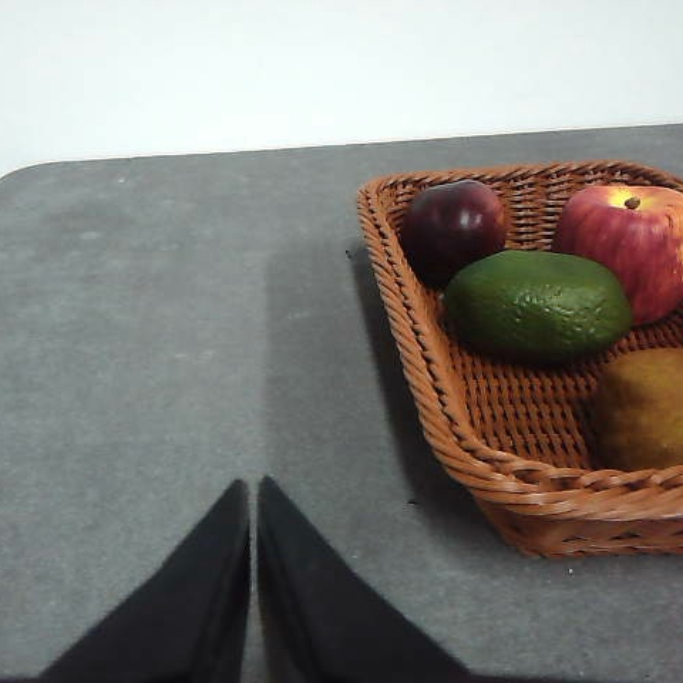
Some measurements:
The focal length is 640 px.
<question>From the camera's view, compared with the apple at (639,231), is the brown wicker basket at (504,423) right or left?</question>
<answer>Left</answer>
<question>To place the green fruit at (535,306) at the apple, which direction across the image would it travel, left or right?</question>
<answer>Right</answer>
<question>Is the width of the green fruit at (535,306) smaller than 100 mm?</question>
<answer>Yep</answer>
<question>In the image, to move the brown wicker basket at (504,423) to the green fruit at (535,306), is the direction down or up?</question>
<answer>Up</answer>
